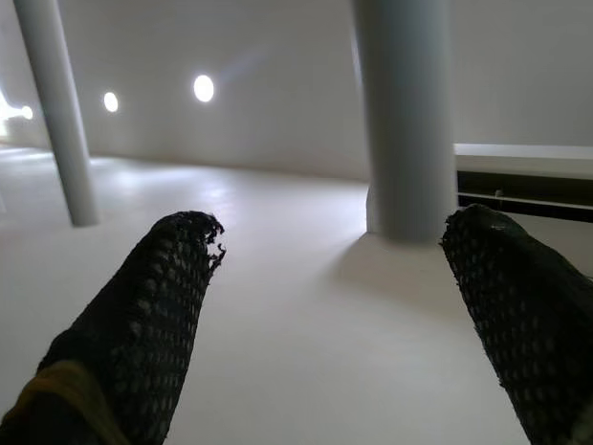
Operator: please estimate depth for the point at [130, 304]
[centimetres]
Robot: roughly 6.5 centimetres
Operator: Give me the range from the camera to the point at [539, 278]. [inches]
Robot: roughly 2.7 inches
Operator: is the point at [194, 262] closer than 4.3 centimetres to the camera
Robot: no
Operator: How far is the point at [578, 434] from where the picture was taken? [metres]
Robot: roughly 0.061 metres
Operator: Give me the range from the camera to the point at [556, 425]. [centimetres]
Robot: roughly 6.2 centimetres
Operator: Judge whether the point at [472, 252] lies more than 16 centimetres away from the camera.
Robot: no
